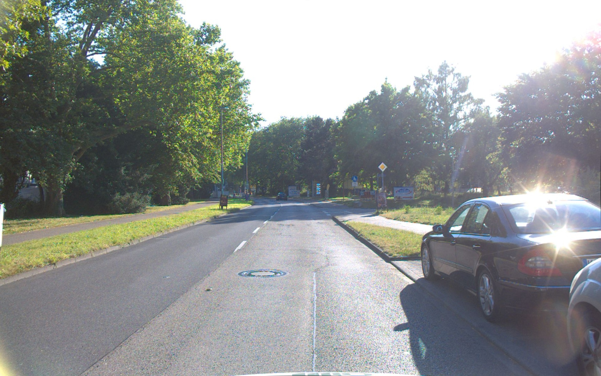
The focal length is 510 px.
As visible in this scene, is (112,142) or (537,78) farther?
(112,142)

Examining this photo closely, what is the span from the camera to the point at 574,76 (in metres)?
28.8

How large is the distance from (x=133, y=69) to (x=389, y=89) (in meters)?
32.1

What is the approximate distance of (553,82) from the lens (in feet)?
97.0

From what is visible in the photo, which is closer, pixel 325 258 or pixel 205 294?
pixel 205 294

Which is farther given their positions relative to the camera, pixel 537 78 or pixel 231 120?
pixel 231 120

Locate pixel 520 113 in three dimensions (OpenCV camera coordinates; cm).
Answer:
(1235, -392, 2910)

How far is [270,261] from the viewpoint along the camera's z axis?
11.4 m

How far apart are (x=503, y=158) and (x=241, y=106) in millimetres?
31806

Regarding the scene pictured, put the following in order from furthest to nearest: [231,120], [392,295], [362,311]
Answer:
[231,120], [392,295], [362,311]

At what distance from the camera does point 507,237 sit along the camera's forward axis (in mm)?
5898

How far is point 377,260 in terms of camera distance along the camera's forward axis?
38.1 feet

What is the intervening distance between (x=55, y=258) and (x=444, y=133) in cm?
6100

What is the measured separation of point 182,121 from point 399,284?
28.9 meters

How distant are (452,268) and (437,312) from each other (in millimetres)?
2502

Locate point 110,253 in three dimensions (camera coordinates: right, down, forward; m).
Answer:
(-5.66, 1.88, 14.65)

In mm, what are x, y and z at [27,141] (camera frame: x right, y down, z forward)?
(-13133, -1955, 23865)

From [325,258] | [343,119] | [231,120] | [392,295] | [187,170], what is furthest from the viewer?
[343,119]

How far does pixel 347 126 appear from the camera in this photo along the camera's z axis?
5707 centimetres

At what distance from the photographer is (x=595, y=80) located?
94.6 ft

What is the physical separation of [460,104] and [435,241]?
6682 centimetres

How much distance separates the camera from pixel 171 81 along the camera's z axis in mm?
29895

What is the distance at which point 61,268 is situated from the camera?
11.5m
